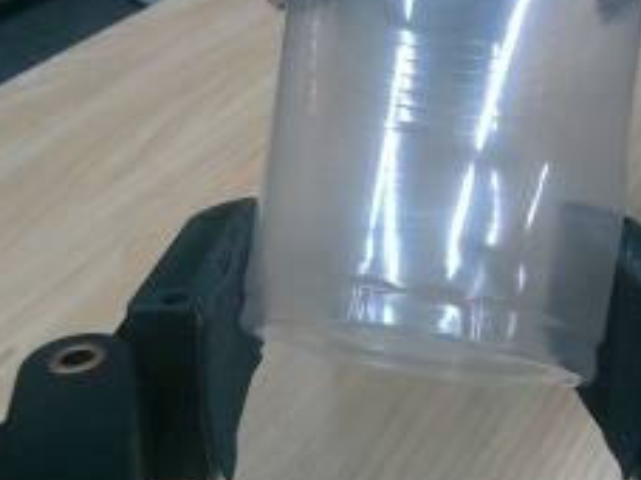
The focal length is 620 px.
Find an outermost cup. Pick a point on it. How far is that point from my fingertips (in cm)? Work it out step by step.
Where the fingertips would meet: pixel (402, 270), depth ≈ 11.4 cm
Outermost cup: pixel (444, 207), depth ≈ 7.7 cm
Ahead = object depth − fingertip depth = 7.7 − 11.4 = -3.7 cm
Right of the fingertips ≈ 0.2 cm
Down from the fingertips ≈ -1.0 cm
Total distance = √(ahead² + right² + down²) = √((-3.7)² + 0.2² + (-1.0)²) = 3.8 cm
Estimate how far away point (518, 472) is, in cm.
23.2
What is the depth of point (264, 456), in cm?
24.0
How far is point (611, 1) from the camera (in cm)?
8.2
